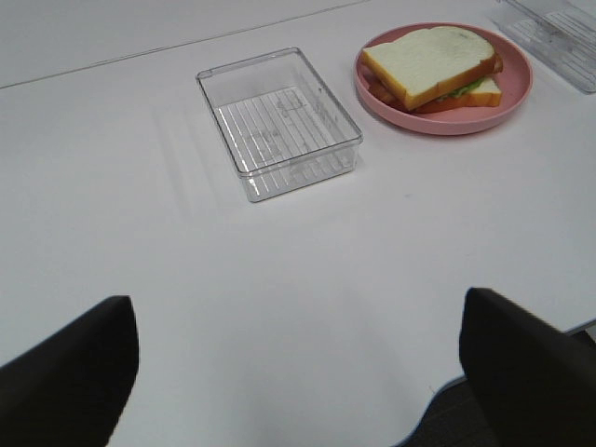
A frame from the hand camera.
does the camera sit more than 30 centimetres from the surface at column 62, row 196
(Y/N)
Y.
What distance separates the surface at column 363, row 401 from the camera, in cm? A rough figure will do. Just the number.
34
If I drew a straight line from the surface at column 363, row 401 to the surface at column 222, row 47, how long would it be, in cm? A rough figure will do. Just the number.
53
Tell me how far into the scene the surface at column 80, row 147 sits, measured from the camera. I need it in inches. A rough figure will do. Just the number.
22
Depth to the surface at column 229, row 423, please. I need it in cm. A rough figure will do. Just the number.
34
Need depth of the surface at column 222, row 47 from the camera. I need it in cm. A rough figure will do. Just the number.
68
